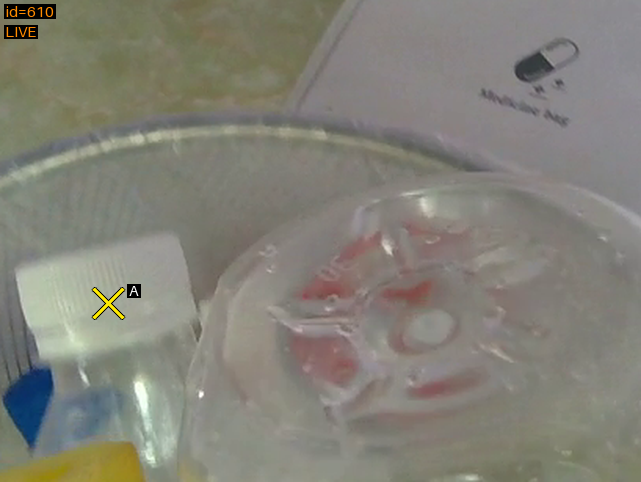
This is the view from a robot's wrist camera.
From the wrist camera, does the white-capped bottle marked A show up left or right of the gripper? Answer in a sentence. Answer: Compared with the jaws, the white-capped bottle marked A is off to the left.
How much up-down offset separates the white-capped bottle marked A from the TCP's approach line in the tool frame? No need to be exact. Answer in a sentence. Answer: In the eye-in-hand camera, the up/down gap between the gripper's aim and the white-capped bottle marked A is 2 mm up.
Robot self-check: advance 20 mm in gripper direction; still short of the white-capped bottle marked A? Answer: Yes.
